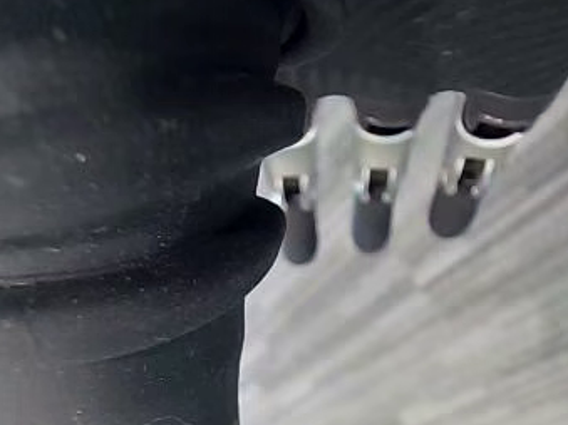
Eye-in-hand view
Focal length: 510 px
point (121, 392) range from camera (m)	0.064
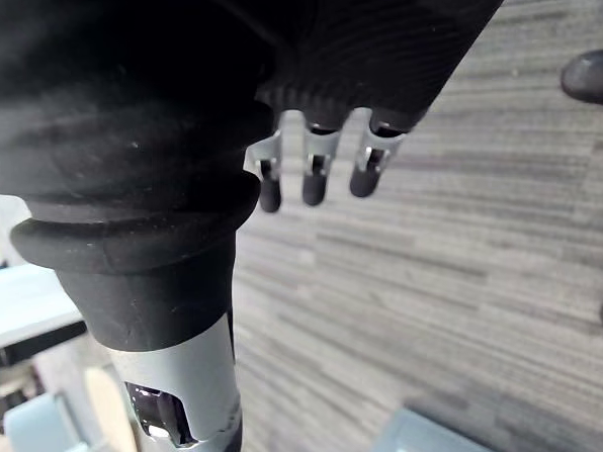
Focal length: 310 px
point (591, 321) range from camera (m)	0.482
